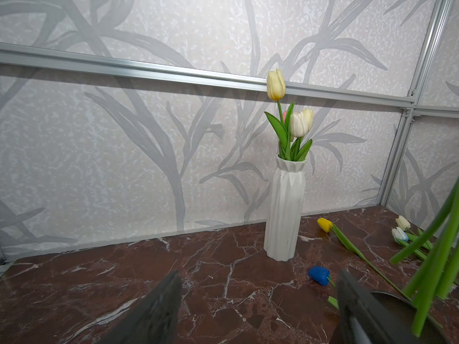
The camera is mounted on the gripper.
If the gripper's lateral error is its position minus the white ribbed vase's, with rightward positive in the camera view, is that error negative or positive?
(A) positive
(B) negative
(B)
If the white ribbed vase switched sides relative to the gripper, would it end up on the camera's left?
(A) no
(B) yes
(B)
